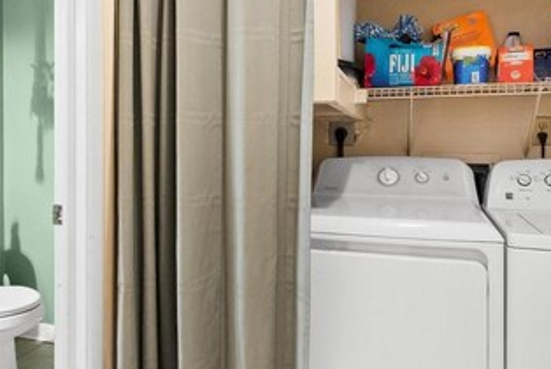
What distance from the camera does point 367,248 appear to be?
55.4 inches

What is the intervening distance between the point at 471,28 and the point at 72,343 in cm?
185

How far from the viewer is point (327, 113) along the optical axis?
182cm

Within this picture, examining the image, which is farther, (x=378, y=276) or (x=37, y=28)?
(x=37, y=28)

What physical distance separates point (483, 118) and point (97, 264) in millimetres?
1636

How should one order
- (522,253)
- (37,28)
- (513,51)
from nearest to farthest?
1. (522,253)
2. (513,51)
3. (37,28)

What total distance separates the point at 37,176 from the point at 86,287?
1.79m

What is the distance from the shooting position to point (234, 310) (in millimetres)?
1392

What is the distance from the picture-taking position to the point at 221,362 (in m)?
1.45

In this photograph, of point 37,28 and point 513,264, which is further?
point 37,28

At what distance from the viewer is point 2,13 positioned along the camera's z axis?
2.86 m

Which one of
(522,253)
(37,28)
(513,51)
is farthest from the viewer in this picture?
(37,28)

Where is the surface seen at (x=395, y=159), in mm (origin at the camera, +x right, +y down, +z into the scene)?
(494, -110, 1964)

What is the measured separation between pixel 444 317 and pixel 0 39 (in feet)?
9.66

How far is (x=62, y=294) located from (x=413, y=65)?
1523 millimetres

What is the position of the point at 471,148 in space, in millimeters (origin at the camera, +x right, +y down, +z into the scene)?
(845, -161, 2065)

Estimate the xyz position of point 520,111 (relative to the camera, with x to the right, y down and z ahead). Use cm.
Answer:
(102, -31, 199)

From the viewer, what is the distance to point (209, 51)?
1.35 metres

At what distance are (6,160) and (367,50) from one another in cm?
234

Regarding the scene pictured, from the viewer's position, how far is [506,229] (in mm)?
1361

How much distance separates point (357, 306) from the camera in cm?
142

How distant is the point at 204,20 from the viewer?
134 centimetres
